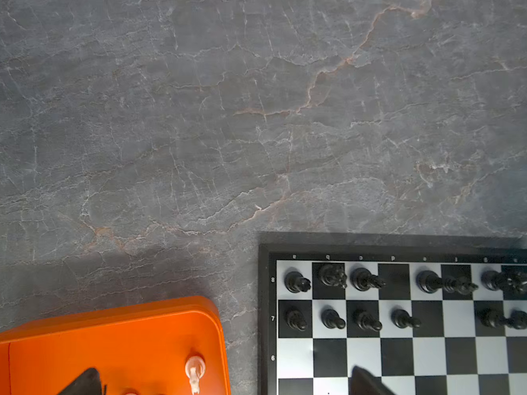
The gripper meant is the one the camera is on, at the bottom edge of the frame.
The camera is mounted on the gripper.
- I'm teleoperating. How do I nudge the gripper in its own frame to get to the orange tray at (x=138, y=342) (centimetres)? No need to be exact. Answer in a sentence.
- Shift 8 centimeters left, 10 centimeters down and 11 centimeters forward.
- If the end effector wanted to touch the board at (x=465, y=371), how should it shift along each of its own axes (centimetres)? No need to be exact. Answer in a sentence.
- The TCP reaches the board at (x=465, y=371) after a tool-frame translation of 22 centimeters right, 13 centimeters down and 10 centimeters forward.
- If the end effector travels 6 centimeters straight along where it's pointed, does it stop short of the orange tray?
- Yes.
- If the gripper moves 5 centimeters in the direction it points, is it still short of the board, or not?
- Yes.
